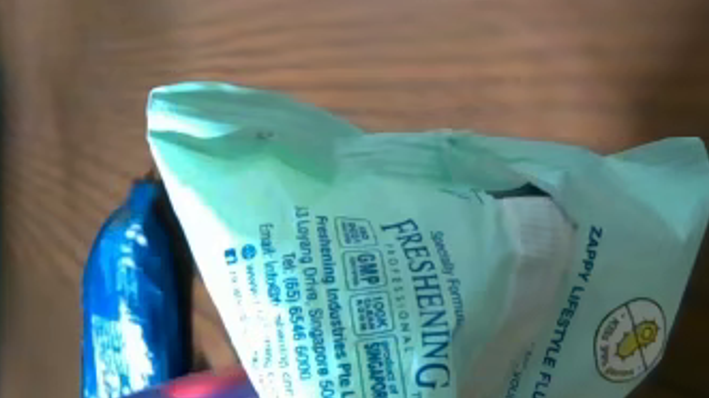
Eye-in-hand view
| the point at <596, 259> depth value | 9.5 cm. |
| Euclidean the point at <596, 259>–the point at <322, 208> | 4.2 cm. |
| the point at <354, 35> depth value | 19.6 cm. |
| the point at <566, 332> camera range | 9.6 cm. |
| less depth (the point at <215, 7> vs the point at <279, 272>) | The point at <279, 272>. |
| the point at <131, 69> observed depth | 32.4 cm. |
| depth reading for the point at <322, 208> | 7.7 cm. |
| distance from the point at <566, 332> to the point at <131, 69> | 27.4 cm. |
